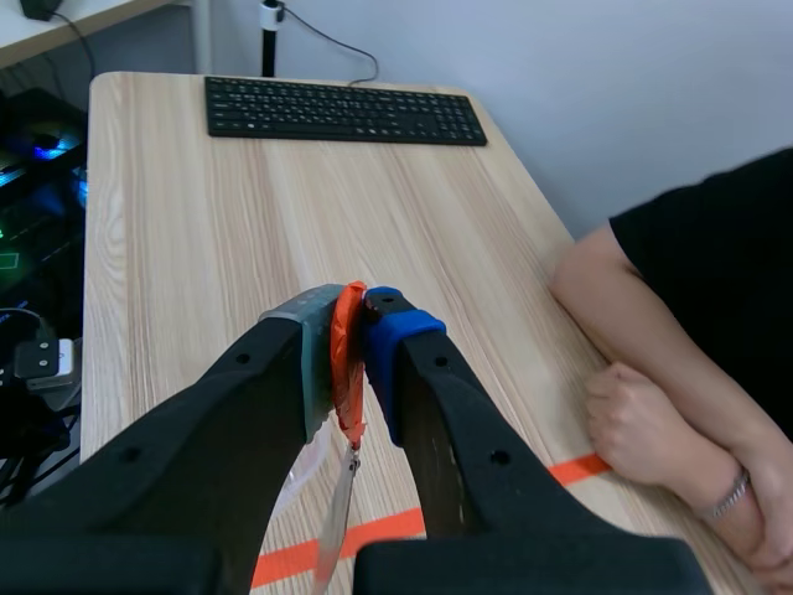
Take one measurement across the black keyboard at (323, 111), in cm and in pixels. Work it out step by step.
Physical size ~ 40.3 cm
Endpoints: (207, 106), (477, 119)
Size in the image = sqrt((477 - 207)**2 + (119 - 106)**2) = 270 px
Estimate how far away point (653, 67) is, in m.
0.71
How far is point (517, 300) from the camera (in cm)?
58.5
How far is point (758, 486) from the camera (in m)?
0.41
